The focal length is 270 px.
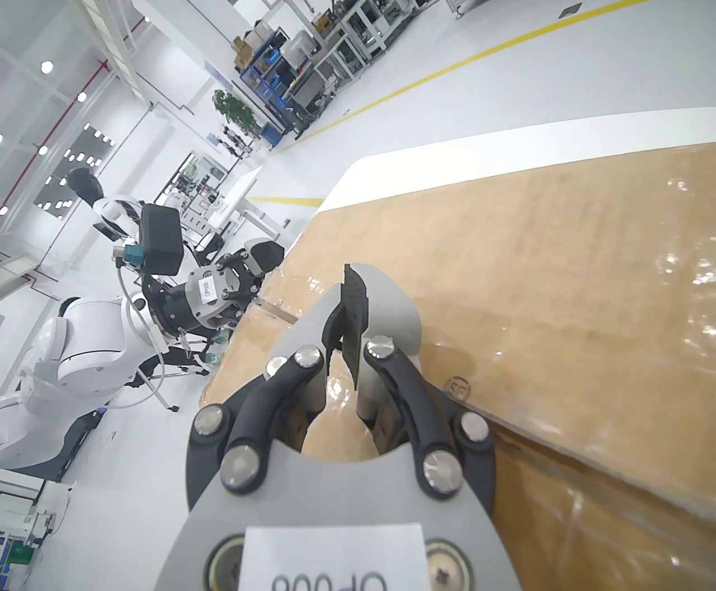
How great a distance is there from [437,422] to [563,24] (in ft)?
7.751

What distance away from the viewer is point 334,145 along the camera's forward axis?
3047 mm

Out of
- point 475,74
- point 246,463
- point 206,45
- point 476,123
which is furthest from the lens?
point 206,45

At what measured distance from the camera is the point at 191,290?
31.4cm

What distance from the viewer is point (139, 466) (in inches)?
86.65

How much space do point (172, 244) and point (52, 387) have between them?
0.212 meters

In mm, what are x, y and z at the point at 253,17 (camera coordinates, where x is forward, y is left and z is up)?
(4730, 1714, 5123)

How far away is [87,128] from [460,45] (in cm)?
715.3

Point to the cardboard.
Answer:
(559, 252)

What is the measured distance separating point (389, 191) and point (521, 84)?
1498 millimetres

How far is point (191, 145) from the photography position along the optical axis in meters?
6.093

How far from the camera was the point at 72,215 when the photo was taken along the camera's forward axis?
16.295ft

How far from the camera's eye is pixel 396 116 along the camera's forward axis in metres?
2.267

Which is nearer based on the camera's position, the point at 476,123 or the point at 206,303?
the point at 206,303

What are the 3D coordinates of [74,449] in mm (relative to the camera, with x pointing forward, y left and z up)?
(3565, 3866, -2315)

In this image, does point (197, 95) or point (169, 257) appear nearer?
point (169, 257)

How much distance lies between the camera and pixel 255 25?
15.194 feet

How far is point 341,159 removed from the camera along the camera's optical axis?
267.2 centimetres
